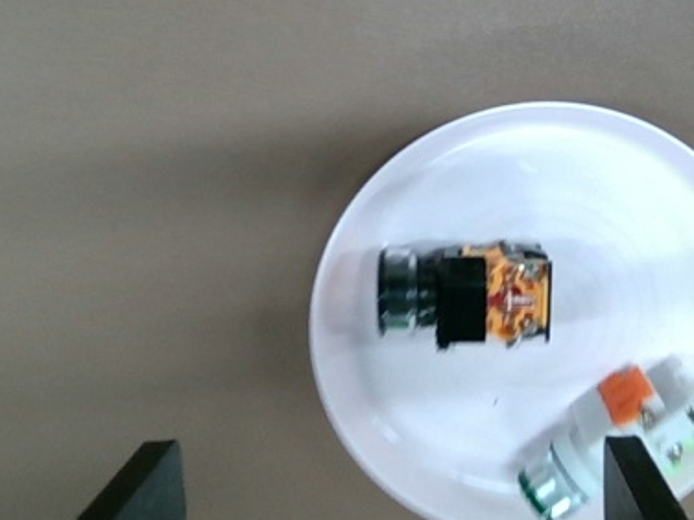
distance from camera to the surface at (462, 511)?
The camera is 31.1 cm from the surface at (462, 511).
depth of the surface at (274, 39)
Roughly 28.2 cm.
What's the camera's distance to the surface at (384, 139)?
Depth: 28.7 cm.
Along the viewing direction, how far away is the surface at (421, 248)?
The depth is 29.1 cm.
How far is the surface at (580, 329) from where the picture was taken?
I'd say 29.5 cm.
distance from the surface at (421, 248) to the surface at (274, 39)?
Just about 10.2 cm.
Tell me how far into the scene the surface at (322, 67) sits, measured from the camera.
28.2 cm, roughly.
